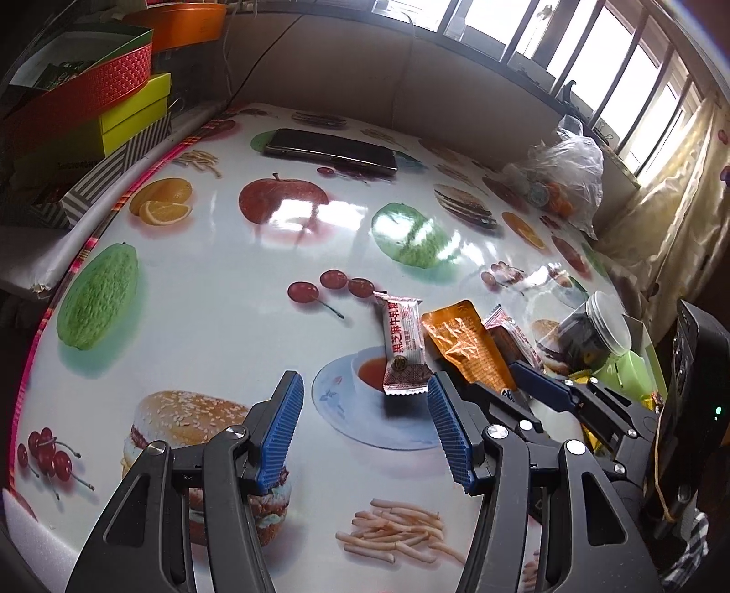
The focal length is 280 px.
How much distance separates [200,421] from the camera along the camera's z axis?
0.390ft

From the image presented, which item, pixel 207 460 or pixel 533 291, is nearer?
pixel 207 460

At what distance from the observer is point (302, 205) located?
0.236 m

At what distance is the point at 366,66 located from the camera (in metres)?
0.365

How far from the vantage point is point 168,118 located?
0.836 ft

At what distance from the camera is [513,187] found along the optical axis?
44.0 centimetres

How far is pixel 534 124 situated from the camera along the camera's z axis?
0.421 m

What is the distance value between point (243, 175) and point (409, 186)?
7.45 inches

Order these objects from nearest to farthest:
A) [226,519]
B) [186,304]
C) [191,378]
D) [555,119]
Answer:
[226,519] < [191,378] < [186,304] < [555,119]

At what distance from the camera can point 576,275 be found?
0.335m

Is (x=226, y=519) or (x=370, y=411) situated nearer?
(x=226, y=519)

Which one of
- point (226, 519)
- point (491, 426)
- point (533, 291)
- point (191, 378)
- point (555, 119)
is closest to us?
point (226, 519)

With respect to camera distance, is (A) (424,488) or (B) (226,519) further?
(A) (424,488)

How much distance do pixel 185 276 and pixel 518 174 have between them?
20.90 inches

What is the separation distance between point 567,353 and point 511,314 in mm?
76

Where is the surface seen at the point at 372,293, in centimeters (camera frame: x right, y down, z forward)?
(0.6, -0.9, 19.9)

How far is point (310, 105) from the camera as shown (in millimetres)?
409

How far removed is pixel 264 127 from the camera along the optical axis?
0.322 meters

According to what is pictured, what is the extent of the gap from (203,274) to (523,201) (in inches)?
20.07

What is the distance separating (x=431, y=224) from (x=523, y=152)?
424 millimetres

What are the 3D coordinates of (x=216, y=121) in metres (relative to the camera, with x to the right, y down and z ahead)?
(-0.218, -0.277, 0.311)

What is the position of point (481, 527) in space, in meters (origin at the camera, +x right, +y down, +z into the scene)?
(0.027, 0.051, 0.046)

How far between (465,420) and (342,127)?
0.442m
